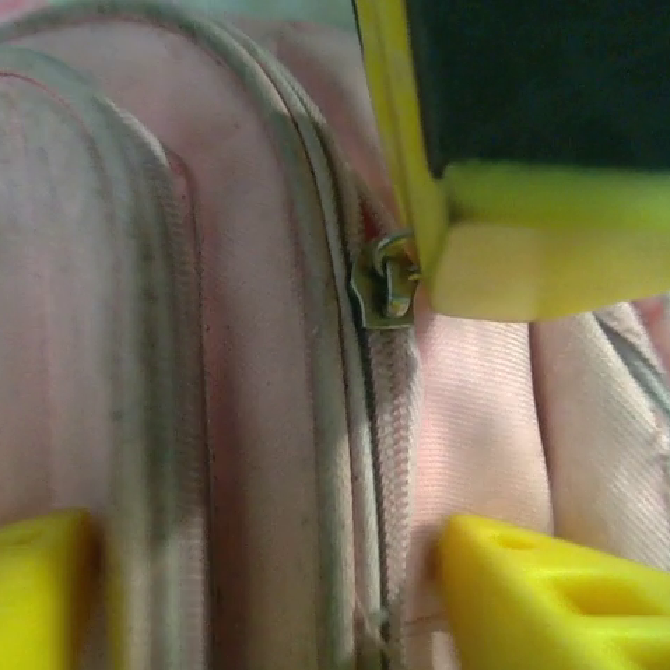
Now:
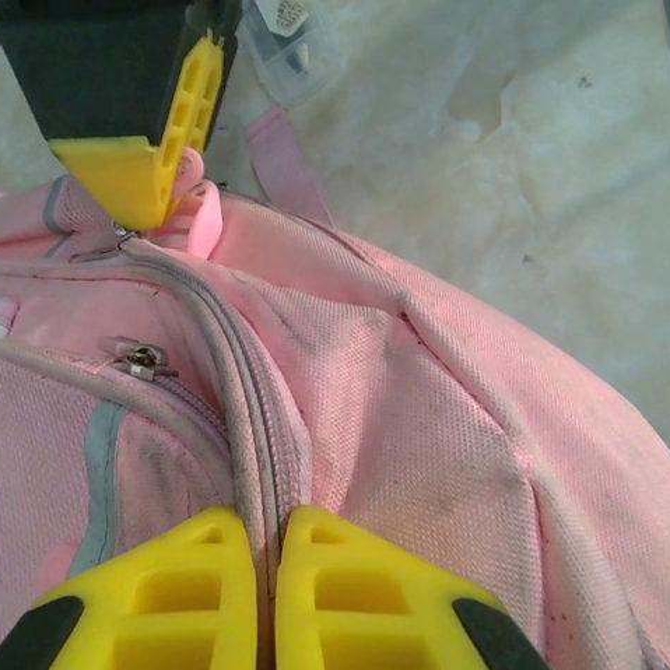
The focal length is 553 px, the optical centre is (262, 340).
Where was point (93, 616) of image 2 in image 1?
on the gripper
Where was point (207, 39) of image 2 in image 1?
moved
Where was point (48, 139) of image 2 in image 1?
moved
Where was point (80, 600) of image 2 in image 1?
on the gripper
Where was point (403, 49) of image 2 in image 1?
out of view
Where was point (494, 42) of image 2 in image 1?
out of view
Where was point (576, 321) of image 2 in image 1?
out of view
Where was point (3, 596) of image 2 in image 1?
out of view
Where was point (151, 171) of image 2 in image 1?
moved
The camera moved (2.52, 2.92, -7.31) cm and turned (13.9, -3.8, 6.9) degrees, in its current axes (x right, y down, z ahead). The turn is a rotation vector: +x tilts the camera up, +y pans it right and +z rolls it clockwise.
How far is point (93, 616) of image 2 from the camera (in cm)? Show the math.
In image 1: it moves with the camera, so can't triangulate
Depth by eye ≈ 6.1 cm
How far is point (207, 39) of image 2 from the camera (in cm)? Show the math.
In image 1: it moved, so can't triangulate
Depth by eye ≈ 16.4 cm
